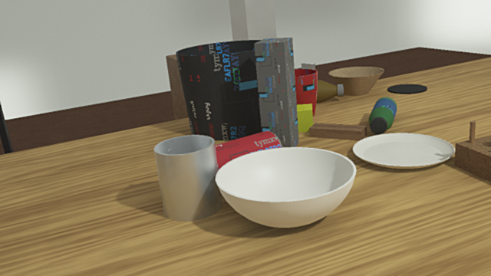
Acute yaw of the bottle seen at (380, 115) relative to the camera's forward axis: 23°
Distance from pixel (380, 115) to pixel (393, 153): 11.6 cm
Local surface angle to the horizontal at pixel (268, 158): 71°
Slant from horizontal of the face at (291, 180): 45°
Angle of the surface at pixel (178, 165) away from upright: 0°
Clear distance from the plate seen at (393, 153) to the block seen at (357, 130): 2.4 cm
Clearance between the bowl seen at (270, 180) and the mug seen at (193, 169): 0.6 cm
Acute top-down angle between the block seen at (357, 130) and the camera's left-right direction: 28°
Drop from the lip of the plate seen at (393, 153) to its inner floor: 1.0 cm
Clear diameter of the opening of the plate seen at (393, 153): 15.5 cm
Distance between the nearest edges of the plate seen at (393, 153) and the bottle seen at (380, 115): 1.4 cm
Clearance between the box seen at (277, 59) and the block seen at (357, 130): 3.6 cm
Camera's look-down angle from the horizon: 18°
